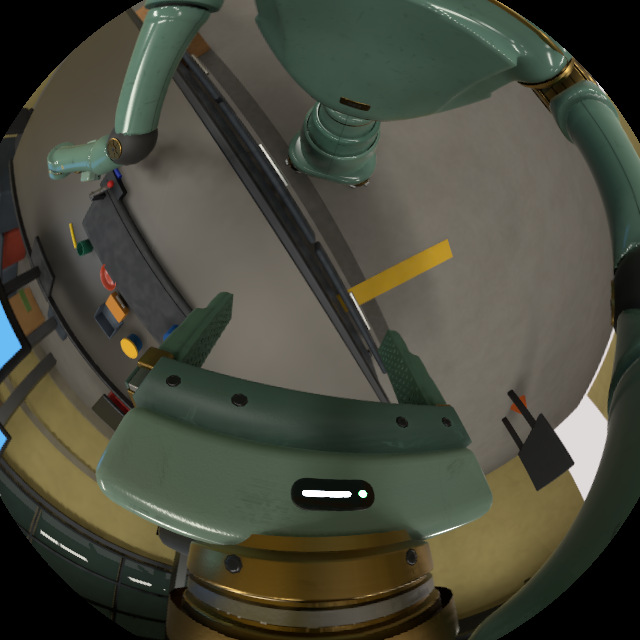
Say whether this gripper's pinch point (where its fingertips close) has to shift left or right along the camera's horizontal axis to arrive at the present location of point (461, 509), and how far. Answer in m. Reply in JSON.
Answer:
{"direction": "right", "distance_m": 0.045}

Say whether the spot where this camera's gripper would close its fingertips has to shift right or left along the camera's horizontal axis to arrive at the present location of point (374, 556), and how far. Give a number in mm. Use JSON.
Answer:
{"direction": "right", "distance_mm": 16}

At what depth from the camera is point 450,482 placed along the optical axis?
4.2 centimetres

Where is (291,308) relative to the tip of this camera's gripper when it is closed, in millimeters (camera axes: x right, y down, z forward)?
(-76, -36, 480)

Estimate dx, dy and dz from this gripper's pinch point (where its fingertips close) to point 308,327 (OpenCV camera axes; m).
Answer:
(-0.028, 0.020, 0.511)

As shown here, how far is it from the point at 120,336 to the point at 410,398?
1053 mm

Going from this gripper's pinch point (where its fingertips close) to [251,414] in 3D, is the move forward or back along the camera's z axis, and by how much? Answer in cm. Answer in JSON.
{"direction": "back", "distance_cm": 10.0}

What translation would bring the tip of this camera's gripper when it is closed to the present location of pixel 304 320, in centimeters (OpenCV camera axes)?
(-3.9, -0.1, 49.9)

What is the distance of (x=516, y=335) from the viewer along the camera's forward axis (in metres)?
1.809

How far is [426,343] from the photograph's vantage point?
178.2cm

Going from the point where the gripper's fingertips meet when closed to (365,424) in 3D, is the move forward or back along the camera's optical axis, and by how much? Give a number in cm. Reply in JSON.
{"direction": "back", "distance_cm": 9.3}

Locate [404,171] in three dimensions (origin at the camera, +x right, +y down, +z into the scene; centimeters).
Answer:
(55.2, -97.0, 113.9)

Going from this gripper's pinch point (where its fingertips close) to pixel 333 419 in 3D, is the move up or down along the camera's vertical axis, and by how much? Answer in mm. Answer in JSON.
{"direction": "down", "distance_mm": 25}

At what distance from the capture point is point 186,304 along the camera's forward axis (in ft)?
1.948

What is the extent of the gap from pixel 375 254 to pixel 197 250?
1164mm

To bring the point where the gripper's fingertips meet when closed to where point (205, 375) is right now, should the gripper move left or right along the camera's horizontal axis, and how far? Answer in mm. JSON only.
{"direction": "left", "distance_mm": 27}

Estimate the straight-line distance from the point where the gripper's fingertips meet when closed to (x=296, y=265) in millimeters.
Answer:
411

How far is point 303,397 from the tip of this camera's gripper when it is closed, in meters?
0.092

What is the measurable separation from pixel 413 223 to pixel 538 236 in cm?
150.4

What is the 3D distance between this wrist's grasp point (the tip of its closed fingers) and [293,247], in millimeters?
405
